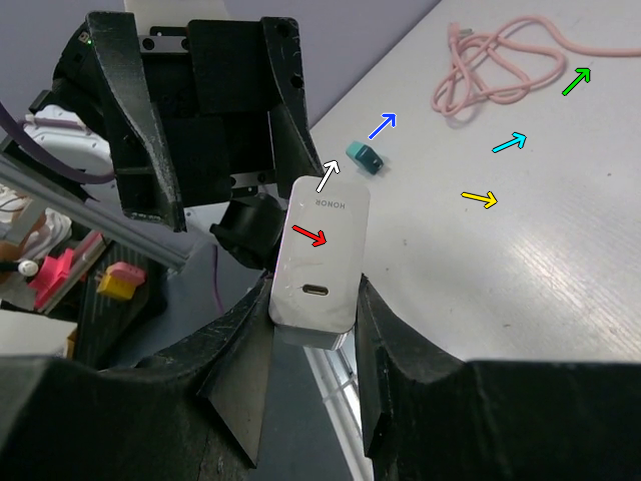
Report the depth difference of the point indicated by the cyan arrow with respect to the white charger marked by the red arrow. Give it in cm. 33.0 cm
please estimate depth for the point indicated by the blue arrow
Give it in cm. 64.4 cm
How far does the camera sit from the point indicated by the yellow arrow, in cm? 44.7 cm
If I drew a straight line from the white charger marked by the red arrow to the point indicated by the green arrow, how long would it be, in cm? 48.4 cm
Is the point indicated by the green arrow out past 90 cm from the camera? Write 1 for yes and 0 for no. 0
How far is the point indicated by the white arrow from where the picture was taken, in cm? 68.3 cm
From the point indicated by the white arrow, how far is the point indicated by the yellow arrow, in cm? 31.0 cm
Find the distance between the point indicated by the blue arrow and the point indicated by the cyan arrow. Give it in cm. 23.3 cm
